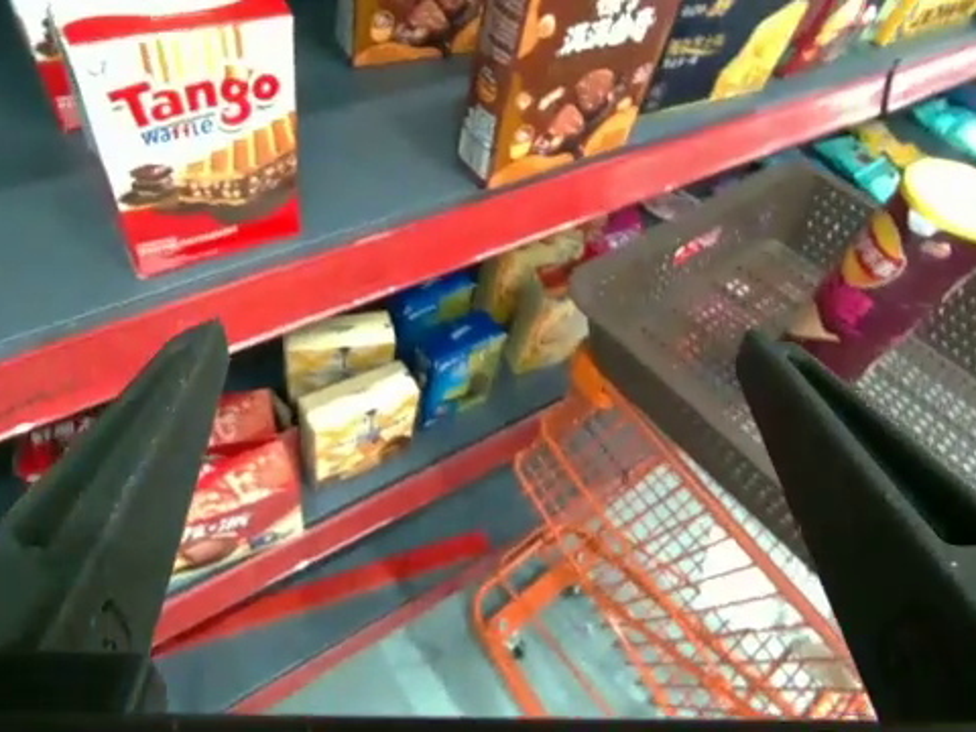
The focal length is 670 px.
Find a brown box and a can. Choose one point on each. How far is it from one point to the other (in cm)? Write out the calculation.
Brown box: at (568, 53), depth ≈ 39.4 cm
Can: at (956, 216), depth ≈ 38.2 cm
Offset across the image ≈ 24.5 cm
Depth offset = 39.4 - 38.2 = 1.2 cm
Straight-line distance = √(offset across the image² + depth offset²) = √(24.5² + 1.2²) = 24.5 cm
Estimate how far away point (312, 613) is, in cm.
95.9
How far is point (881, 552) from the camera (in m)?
0.084
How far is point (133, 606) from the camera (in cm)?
8.4
